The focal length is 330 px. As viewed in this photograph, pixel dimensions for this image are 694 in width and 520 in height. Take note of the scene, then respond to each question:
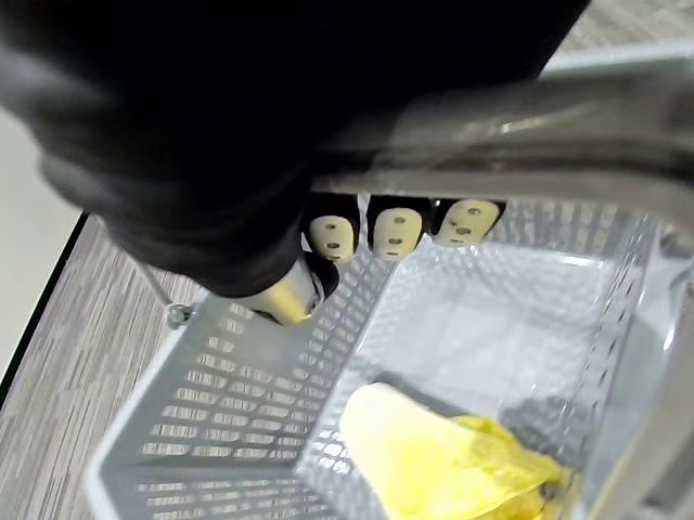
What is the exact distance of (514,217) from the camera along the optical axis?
29.2cm

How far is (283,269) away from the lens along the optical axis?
0.086 m

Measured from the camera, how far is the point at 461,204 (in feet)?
0.305

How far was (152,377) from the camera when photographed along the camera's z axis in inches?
8.00

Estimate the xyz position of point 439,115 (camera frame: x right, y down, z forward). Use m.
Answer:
(0.017, -0.027, 0.056)

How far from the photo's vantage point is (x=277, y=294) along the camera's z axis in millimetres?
95

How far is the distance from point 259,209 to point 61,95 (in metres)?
0.032

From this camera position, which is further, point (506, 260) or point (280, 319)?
point (506, 260)

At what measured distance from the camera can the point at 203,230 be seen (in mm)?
62

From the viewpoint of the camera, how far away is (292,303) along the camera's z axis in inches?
4.13

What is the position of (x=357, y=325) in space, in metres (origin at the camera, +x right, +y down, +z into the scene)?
(0.021, 0.057, 0.356)

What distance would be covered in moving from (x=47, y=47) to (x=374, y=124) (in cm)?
4.7

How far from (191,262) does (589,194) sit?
7.3 cm

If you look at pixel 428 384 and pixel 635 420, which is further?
pixel 428 384

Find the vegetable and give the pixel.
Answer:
(440, 459)

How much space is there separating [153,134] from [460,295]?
32.8 cm

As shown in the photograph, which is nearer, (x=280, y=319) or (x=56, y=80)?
(x=56, y=80)

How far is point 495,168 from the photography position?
54mm
